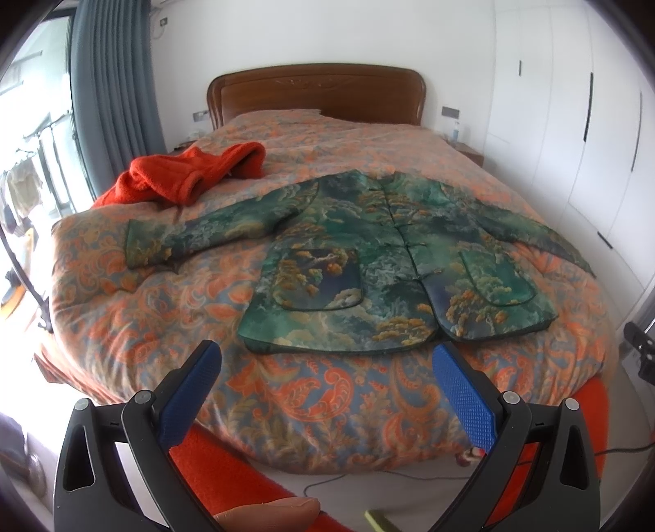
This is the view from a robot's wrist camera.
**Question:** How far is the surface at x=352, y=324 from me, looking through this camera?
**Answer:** 307 mm

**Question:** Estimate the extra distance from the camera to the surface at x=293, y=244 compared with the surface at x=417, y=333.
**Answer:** 150 mm

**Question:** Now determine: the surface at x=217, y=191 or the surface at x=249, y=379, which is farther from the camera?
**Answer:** the surface at x=217, y=191

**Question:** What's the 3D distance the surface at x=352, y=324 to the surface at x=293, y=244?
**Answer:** 195 mm

